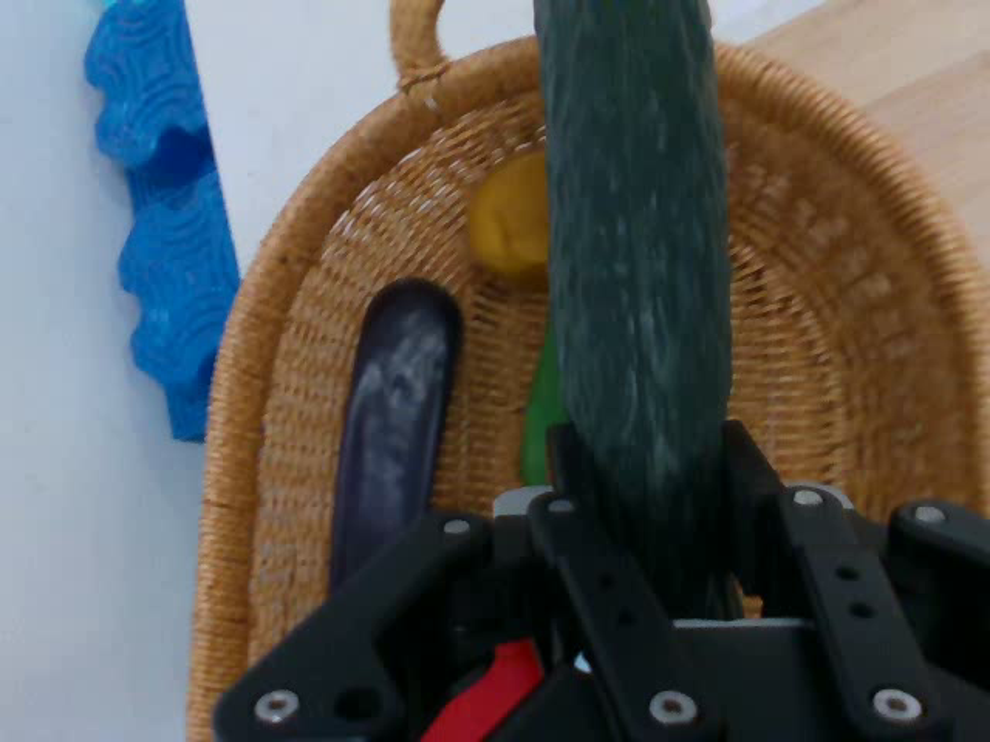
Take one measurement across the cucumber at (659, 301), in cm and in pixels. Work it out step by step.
True size ≈ 3.3 cm
Opposite edges: (551, 308), (729, 298)
Size in pixels = sqrt((729 - 551)^2 + (308 - 298)^2) = 178 px
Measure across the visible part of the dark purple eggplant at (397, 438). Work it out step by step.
True size ≈ 3.5 cm
Opposite edges: (344, 429), (440, 446)
Size in pixels = sqrt((440 - 344)^2 + (446 - 429)^2) = 97 px
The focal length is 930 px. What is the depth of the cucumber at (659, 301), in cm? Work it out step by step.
Distance = focal length * true size / size in pixels = 930 * 3.3 / 178 = 17.2 cm
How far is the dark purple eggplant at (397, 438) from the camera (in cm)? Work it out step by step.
Distance = focal length * true size / size in pixels = 930 * 3.5 / 97 = 33.6 cm
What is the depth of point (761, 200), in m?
0.310
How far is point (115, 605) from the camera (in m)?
0.497
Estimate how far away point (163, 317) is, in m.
0.517
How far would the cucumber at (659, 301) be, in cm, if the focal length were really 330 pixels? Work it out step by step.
Distance = focal length * true size / size in pixels = 330 * 3.3 / 178 = 6.1 cm
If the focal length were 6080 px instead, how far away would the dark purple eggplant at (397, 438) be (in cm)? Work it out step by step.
Distance = focal length * true size / size in pixels = 6080 * 3.5 / 97 = 219.4 cm
